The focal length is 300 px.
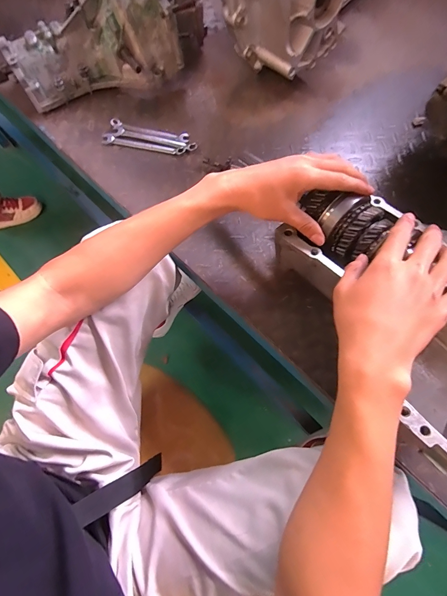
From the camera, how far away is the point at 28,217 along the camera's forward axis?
1.287m

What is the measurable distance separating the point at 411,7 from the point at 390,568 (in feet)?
3.553

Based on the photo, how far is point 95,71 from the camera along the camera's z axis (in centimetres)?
58.5

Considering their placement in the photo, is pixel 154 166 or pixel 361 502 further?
pixel 154 166

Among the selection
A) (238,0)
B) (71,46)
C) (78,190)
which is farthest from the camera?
(78,190)

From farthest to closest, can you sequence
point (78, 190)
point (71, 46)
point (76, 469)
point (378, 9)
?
point (78, 190) > point (378, 9) > point (71, 46) > point (76, 469)

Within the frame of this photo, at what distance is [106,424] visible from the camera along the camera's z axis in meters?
0.444

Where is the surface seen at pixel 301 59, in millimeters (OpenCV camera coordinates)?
(140, -432, 549)

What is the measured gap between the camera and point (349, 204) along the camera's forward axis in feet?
1.119

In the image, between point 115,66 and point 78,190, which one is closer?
point 115,66

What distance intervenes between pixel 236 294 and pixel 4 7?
1.135 m

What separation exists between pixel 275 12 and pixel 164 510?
30.91 inches

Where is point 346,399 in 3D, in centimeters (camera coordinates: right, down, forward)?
(10.7, 8.8, 25.9)

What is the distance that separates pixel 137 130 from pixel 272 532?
666mm

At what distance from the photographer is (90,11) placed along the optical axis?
0.536 meters

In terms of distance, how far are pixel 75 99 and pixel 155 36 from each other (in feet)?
0.637

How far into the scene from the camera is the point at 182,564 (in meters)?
0.352

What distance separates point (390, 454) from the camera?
259 millimetres

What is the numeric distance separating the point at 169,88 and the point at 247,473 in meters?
0.710

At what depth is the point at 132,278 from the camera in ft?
1.192

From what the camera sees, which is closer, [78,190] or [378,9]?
[378,9]

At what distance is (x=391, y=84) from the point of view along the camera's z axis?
61.9 cm

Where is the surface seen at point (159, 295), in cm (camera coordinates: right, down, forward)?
(-9.9, -0.4, 45.9)
